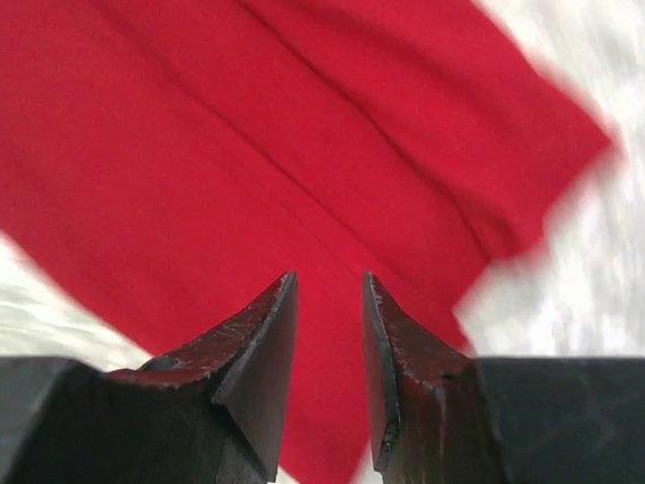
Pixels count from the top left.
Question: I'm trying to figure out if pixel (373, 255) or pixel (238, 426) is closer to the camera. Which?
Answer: Pixel (238, 426)

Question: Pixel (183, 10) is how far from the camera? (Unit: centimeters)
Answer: Approximately 22.6 cm

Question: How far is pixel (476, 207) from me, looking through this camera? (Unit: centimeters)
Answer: Approximately 24.2 cm

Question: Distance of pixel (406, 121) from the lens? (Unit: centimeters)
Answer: Approximately 24.2 cm

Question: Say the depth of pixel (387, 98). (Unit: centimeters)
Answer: Approximately 24.0 cm

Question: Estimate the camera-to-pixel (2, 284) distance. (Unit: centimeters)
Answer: Approximately 23.2 cm

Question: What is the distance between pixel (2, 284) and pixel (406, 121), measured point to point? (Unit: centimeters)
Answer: Approximately 22.9 cm

